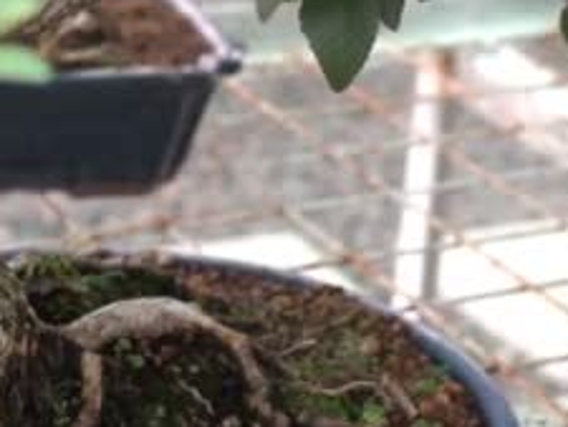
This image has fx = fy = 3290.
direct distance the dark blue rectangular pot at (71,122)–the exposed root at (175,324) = 0.34 m
